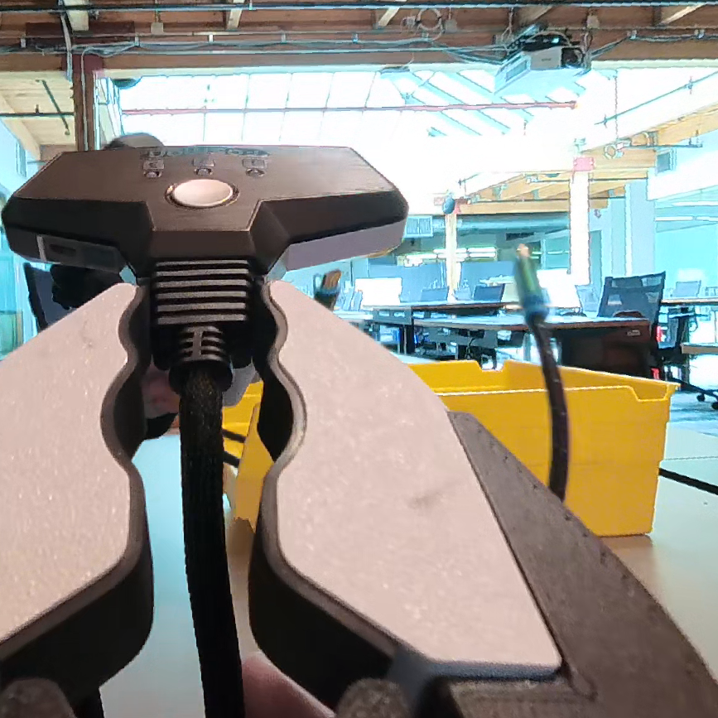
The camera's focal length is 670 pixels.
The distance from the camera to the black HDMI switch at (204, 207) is 147 mm.
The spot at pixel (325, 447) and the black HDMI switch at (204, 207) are 80 mm apart.
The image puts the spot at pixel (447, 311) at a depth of 4824 mm.
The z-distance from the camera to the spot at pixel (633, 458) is 497 mm.
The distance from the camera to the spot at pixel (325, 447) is 90 mm.
